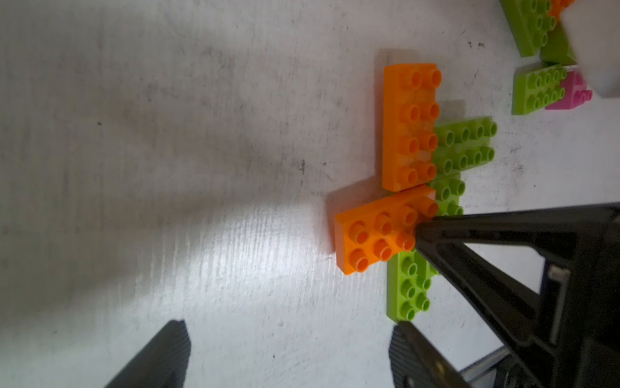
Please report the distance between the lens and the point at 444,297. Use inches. about 9.9in
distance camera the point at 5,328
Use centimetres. about 9.2cm
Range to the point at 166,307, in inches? about 4.8in
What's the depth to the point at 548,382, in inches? about 4.7in
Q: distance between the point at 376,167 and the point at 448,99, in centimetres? about 7.6cm
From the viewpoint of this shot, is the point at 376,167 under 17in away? yes
